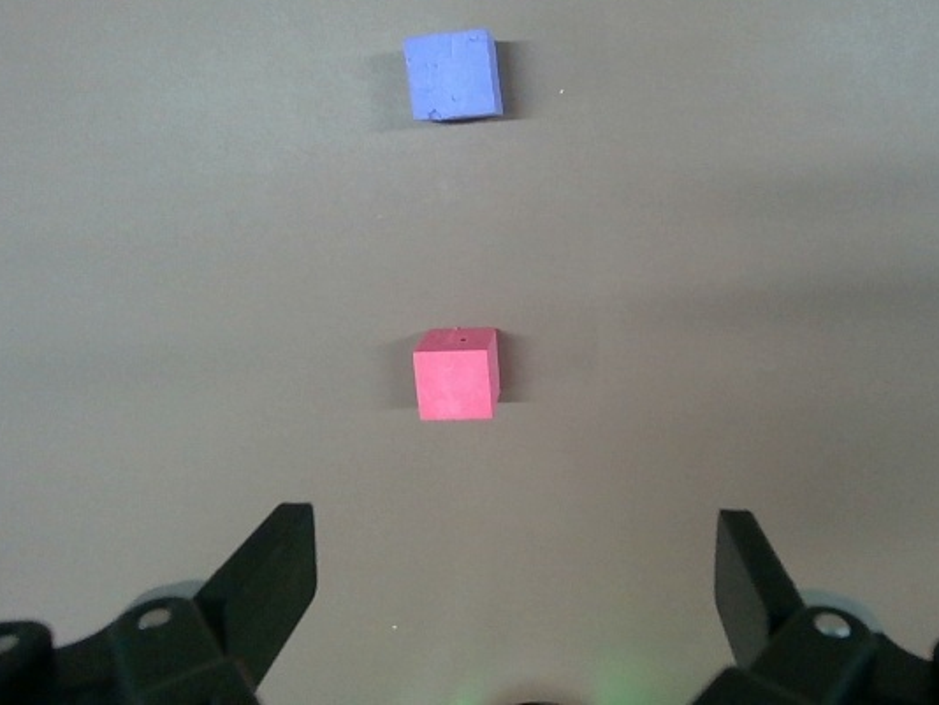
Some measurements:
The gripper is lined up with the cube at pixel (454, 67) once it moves 7 centimetres to the left and 19 centimetres up.
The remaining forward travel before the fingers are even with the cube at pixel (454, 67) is 35 centimetres.
